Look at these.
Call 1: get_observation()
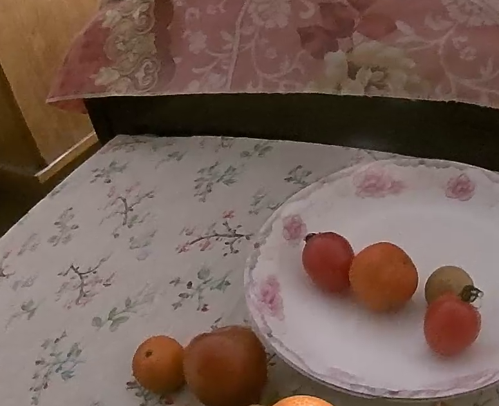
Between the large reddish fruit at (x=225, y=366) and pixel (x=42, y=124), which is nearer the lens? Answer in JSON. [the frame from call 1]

{"answer": "large reddish fruit at (x=225, y=366)"}

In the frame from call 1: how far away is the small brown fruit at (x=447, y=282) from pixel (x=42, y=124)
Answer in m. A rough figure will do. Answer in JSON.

{"answer_m": 0.85}

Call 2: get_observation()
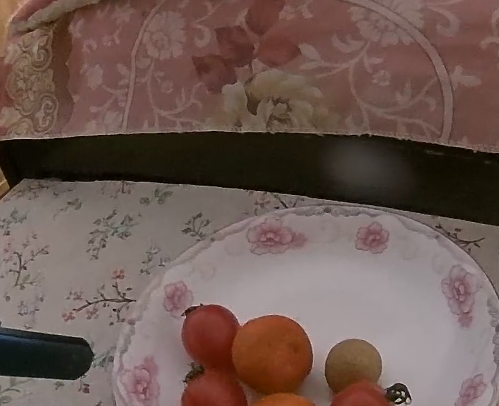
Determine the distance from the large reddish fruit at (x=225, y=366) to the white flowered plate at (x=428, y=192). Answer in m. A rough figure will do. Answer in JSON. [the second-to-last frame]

{"answer_m": 0.18}

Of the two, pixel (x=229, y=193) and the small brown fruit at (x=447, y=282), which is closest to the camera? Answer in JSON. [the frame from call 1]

{"answer": "small brown fruit at (x=447, y=282)"}

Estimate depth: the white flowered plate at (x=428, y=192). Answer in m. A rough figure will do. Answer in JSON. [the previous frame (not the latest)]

{"answer_m": 0.31}

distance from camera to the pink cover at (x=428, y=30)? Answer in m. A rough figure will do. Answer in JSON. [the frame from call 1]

{"answer_m": 0.32}

